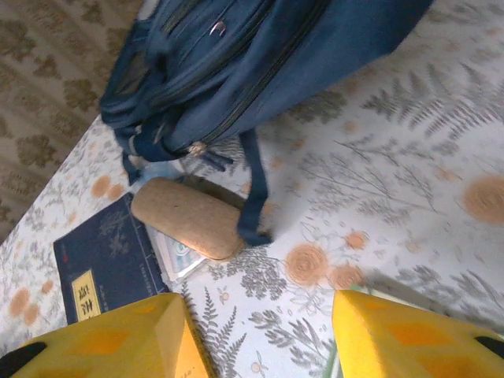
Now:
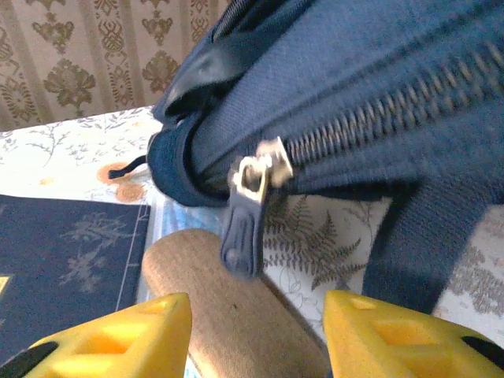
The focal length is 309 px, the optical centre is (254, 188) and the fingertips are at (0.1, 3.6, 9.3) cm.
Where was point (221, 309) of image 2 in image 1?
[170, 210]
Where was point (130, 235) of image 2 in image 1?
[128, 214]
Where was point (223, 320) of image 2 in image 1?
[174, 216]
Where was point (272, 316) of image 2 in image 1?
[193, 199]
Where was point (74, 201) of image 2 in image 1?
[92, 217]
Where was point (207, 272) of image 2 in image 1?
[158, 198]
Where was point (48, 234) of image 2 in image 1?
[92, 241]
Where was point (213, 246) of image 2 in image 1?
[158, 183]
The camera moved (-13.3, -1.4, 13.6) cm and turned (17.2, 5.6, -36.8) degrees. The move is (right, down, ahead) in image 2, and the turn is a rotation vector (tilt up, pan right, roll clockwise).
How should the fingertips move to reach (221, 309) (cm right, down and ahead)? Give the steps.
Match in image 1: (170, 210)
Lens distortion: small
Without the rotation = (170, 210) rotated by (-17.2, -5.6, 36.8) degrees = (108, 233)
Parallax in x = 108 − 221 = -113 px
Pixels from centre = 108 − 254 = -146 px
Depth = (focal length × move right − pixels from centre × move ahead) / parallax = (309 × (-13.3) − (-146) × 13.6) / (-113) = (-4109.7 − (-1985.6)) / (-113) = -2124.1 / (-113) = 18.8 cm
Right of the camera = (x − centre x) × depth / focal length = (221 − 254) × 18.8 / 309 = -2.0 cm
Down from the camera = (y − centre y) × depth / focal length = (309 − 188) × 18.8 / 309 = 7.4 cm
From the fingertips = (right, down, depth) − fingertips = (-2.0, 7.4, 18.8) − (0.1, 3.6, 9.3) = (-2.1, 3.8, 9.5) cm
Between the fingers? no
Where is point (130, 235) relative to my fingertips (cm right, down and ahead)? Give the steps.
Match in image 1: (128, 214)
Lens distortion: small
Without the rotation = (128, 214) rotated by (-17.2, -5.6, 36.8) degrees = (69, 209)
Parallax in x = 69 − 130 = -61 px
Pixels from centre = 69 − 254 = -185 px
Depth = (focal length × move right − pixels from centre × move ahead) / parallax = (309 × (-13.3) − (-185) × 13.6) / (-61) = (-4109.7 − (-2516)) / (-61) = -1593.7 / (-61) = 26.1 cm
Right of the camera = (x − centre x) × depth / focal length = (130 − 254) × 26.1 / 309 = -10.5 cm
Down from the camera = (y − centre y) × depth / focal length = (235 − 188) × 26.1 / 309 = 4.0 cm
From the fingertips = (right, down, depth) − fingertips = (-10.5, 4.0, 26.1) − (0.1, 3.6, 9.3) = (-10.6, 0.4, 16.8) cm
Between the fingers? no
